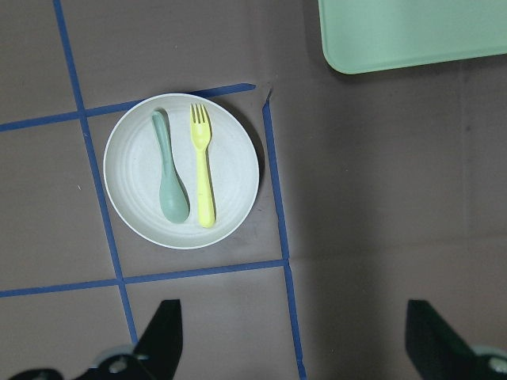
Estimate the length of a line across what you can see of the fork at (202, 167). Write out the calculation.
Actual size ≈ 17.3 cm
Edge pixels: (199, 104), (206, 227)
Apparent size = √((206 - 199)² + (227 - 104)²) = 123 px
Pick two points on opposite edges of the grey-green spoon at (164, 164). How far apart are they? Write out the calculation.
Actual size ≈ 15.3 cm
Edge pixels: (152, 118), (179, 222)
Apparent size = √((179 - 152)² + (222 - 118)²) = 107 px
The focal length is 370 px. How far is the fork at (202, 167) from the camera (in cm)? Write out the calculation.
Distance = focal length · actual size / apparent size = 370 · 17.3 / 123 = 52.0 cm
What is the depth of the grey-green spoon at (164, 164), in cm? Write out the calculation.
Distance = focal length · actual size / apparent size = 370 · 15.3 / 107 = 52.9 cm
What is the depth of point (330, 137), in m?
0.50
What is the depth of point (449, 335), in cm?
11.8
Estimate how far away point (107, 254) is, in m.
0.56
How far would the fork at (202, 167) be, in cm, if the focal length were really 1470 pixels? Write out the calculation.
Distance = focal length · actual size / apparent size = 1470 · 17.3 / 123 = 206.8 cm
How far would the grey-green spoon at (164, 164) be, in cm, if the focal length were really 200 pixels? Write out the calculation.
Distance = focal length · actual size / apparent size = 200 · 15.3 / 107 = 28.6 cm
